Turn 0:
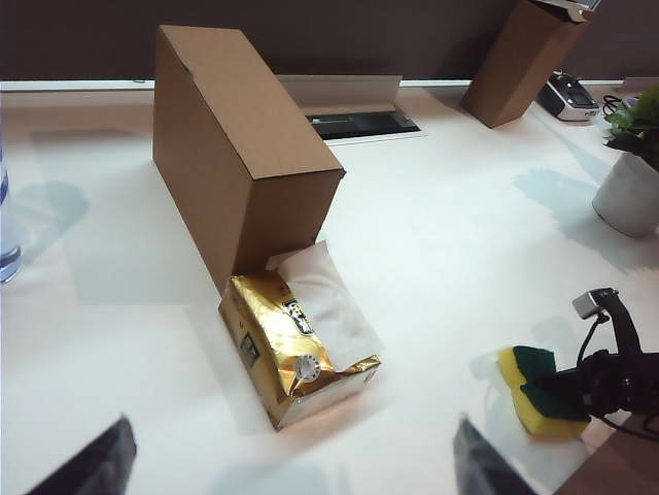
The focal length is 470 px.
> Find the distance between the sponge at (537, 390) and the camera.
0.525 meters
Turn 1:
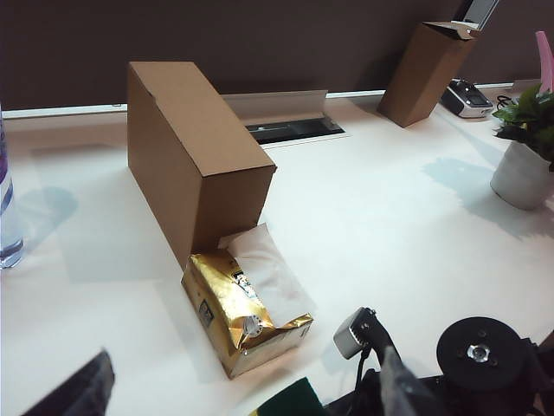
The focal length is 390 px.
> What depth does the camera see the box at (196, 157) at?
0.413 meters
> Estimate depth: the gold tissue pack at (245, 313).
0.423 meters
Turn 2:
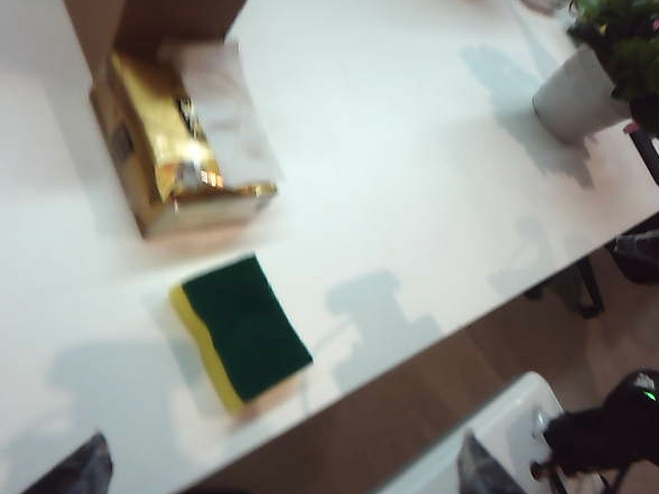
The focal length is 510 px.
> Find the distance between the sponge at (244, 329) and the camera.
0.378 meters
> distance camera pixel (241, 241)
0.445 meters
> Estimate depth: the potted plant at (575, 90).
0.863 meters
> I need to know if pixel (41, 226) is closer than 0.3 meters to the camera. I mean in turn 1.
No
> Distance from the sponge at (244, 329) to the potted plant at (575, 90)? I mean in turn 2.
0.755 meters
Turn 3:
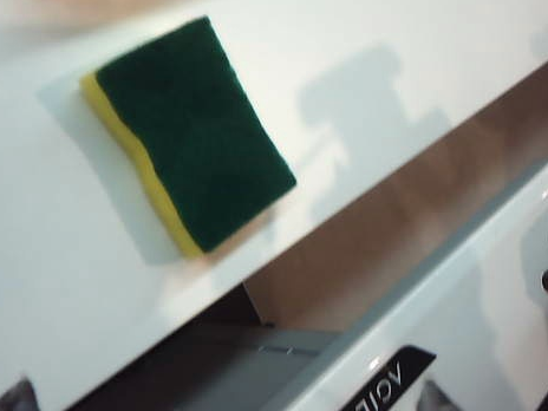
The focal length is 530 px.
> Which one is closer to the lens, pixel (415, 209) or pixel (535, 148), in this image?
Pixel (415, 209)
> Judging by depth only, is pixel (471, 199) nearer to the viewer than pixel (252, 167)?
No
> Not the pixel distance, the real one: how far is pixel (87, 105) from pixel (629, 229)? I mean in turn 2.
0.981 meters
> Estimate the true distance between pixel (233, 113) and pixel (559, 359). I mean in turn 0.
0.497 meters
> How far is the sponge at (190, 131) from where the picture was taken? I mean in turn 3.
0.266 meters
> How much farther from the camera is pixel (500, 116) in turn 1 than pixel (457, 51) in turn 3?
0.428 meters
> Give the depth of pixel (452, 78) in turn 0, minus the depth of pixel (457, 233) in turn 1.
0.295 meters
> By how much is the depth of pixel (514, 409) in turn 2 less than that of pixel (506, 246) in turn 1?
0.226 meters
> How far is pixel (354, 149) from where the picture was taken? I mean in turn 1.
0.892 meters
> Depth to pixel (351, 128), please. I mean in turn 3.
0.364 meters
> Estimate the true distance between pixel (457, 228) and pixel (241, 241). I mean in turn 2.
0.306 meters
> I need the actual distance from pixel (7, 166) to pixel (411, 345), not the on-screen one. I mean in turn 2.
0.376 meters
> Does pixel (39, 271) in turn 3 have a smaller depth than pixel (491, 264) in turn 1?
Yes
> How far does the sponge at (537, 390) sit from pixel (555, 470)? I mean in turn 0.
0.081 meters
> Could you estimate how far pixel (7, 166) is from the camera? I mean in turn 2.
0.360 meters
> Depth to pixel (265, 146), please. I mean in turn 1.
0.795 meters
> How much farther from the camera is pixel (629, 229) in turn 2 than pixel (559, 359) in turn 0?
0.397 meters
